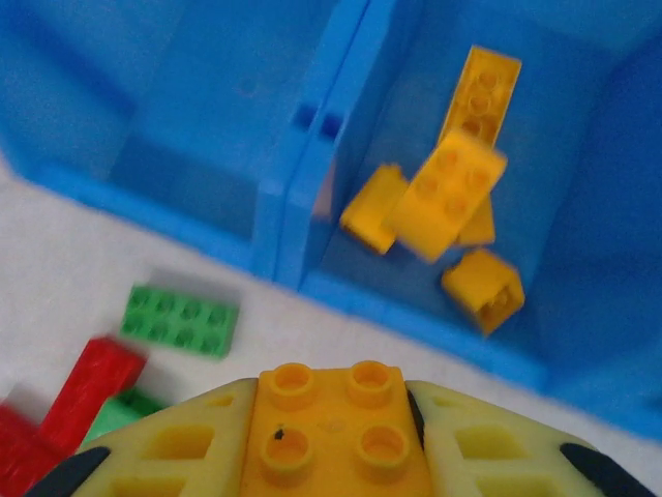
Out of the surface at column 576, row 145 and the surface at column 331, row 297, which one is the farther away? I'd go with the surface at column 576, row 145.
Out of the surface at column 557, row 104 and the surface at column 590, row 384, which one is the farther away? I'd go with the surface at column 557, row 104.
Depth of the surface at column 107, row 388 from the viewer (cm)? I'd estimate 24 centimetres.
